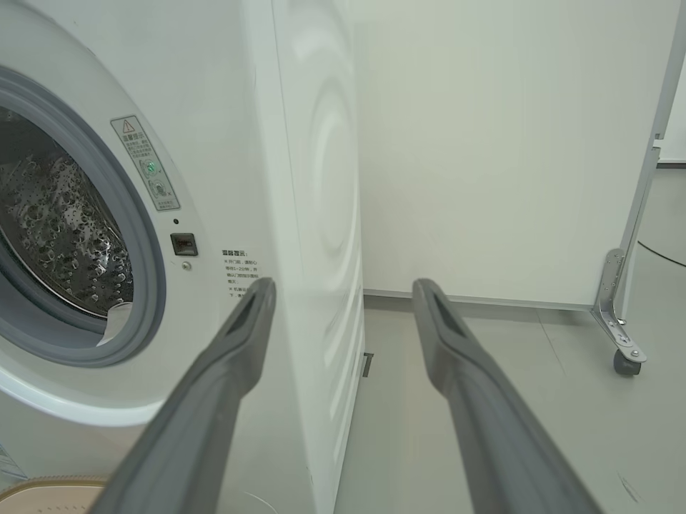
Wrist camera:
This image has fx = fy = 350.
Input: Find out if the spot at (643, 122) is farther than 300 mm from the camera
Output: Yes
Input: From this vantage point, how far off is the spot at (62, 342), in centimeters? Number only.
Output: 41.4
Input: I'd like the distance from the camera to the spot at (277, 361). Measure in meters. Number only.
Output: 0.322
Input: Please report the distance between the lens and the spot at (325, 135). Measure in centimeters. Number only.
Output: 41.5
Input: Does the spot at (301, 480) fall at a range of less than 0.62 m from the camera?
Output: Yes
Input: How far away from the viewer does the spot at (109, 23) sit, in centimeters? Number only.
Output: 23.7
